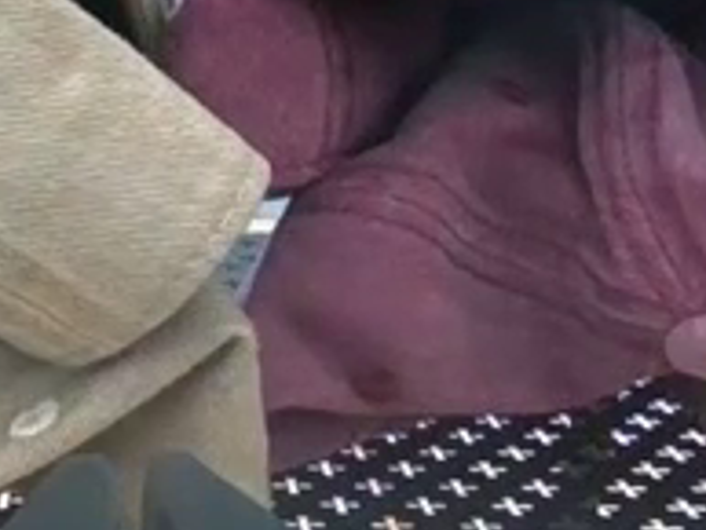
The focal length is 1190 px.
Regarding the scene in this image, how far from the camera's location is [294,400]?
275 millimetres

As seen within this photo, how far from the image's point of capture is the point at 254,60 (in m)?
0.264

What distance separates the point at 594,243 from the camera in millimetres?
259

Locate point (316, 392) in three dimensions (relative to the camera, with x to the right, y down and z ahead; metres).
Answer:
(-0.009, 0.029, 0.276)

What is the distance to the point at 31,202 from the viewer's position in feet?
0.602

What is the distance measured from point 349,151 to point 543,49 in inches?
1.82

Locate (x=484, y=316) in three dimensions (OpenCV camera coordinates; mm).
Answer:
(27, 11, 274)

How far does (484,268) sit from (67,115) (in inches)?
4.57

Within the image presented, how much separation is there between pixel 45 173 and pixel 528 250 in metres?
0.120

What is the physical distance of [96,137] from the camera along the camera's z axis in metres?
0.187

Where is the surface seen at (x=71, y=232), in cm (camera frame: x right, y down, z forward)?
(-4.4, -0.5, 18.6)

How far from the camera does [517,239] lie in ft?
0.887

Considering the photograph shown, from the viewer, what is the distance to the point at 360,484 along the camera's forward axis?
266mm

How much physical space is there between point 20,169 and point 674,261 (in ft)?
0.432

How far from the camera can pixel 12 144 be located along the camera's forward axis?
0.183 m

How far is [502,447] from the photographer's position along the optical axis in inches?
11.39

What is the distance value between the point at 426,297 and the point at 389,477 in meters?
0.040
